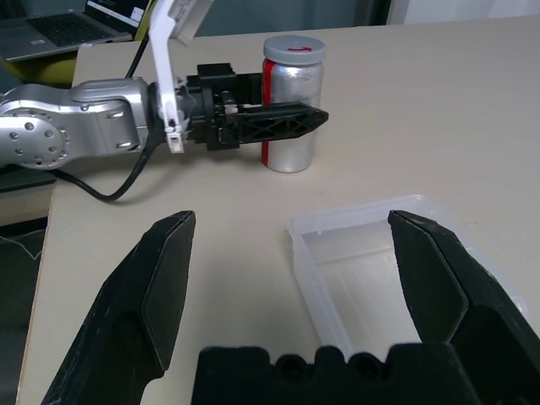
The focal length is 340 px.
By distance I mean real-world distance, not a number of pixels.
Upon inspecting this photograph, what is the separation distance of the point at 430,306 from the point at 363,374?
0.042 metres

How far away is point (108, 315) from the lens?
0.232 ft

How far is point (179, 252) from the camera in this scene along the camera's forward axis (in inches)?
4.08

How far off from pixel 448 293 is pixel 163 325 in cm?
7.3

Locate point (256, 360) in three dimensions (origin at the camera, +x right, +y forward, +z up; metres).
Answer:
(-0.003, 0.061, -0.029)

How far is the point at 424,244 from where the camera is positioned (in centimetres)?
10.0

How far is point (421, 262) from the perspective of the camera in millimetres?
101

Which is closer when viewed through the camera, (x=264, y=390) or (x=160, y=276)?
(x=264, y=390)

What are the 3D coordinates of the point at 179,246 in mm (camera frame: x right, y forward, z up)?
(-28, 104, -14)

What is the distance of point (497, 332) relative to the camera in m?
0.074

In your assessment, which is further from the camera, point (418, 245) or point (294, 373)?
point (418, 245)

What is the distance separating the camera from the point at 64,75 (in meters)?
0.595

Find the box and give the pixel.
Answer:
(373, 263)

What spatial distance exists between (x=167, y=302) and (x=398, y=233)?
0.079 metres

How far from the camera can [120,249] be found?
256 millimetres

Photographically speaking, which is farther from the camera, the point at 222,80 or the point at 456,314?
the point at 222,80

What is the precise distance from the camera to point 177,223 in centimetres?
10.6

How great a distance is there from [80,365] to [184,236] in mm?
52
